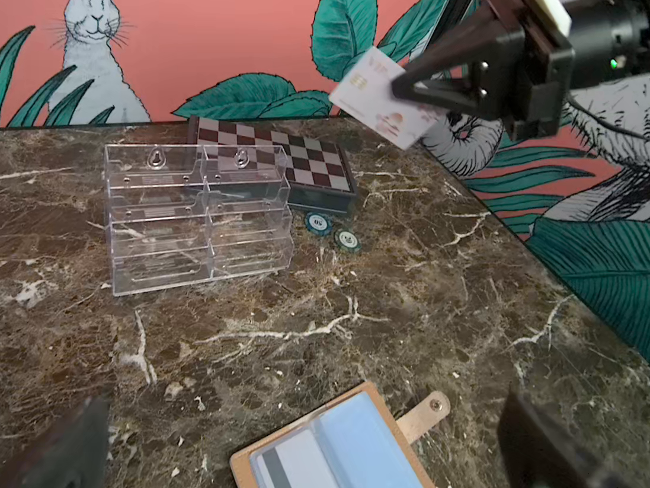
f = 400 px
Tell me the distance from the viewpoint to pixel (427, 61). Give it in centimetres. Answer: 27.9 centimetres
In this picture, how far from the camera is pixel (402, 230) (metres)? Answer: 0.626 metres
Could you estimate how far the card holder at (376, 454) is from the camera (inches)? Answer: 15.2 inches
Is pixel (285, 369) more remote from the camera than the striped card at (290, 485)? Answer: Yes
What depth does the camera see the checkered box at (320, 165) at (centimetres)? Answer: 59.4 centimetres
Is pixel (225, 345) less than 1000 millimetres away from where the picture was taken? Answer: Yes
